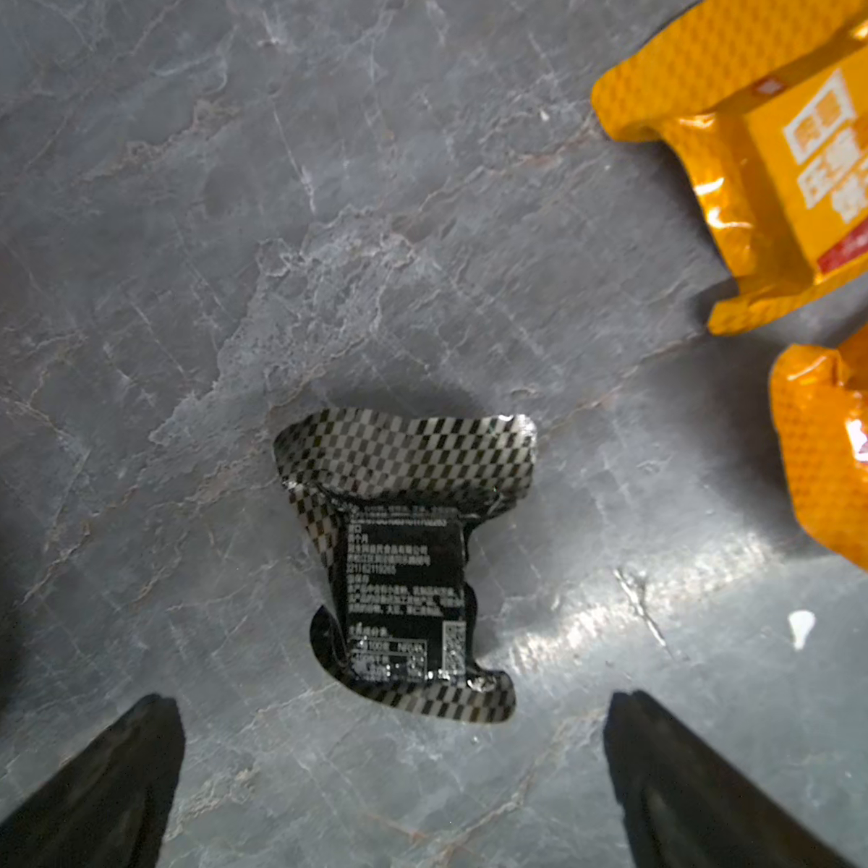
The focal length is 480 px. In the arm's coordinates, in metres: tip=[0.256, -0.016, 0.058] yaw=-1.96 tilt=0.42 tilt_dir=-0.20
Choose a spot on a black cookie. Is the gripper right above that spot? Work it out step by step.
Black cookie: at (405, 573)
Where the gripper would land: (403, 632)
Error right in the picture: about 0.000 m
Error up in the picture: about 0.015 m
Picture right, in the arm's axes = (cos(yaw), sin(yaw)) = (cos(-1.96), sin(-1.96)) = (-0.379, -0.925)
Picture up, in the arm's axes = (-sin(yaw), cos(yaw)) = (0.925, -0.379)
Move = error right * picture right + error up * picture up = 0.000 * (-0.379, -0.925) + 0.015 * (0.925, -0.379) = (0.014, -0.006) m
New position = tip + move = (0.256, -0.016) + (0.014, -0.006) = (0.270, -0.022) m
Length of the move = sqrt(0.014^2 + (-0.006)^2) = 0.015 m
Lined up (within 0.02 m)? 0.015 < 0.02, so yes
